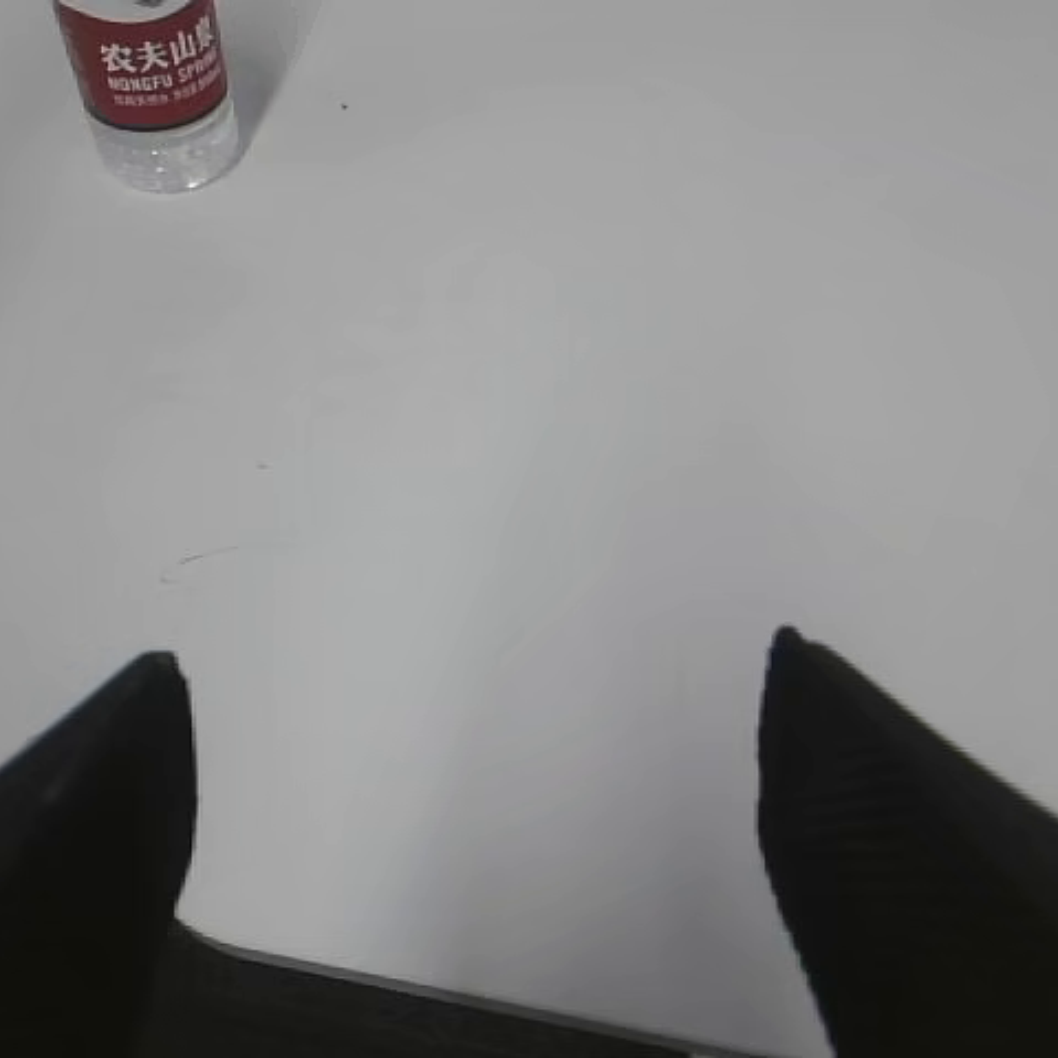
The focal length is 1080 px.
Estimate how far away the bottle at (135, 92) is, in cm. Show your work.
Physical span ~ 6.3 cm
Opposite edges: (83, 102), (228, 77)
Span in pixels = sqrt((228 - 83)**2 + (102 - 77)**2) = 147 px
Depth = focal length * physical span / span in pixels = 1080 * 6.3 / 147 = 46.3 cm
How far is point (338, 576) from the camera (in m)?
0.383
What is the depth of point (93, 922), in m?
0.093
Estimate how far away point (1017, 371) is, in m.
0.445
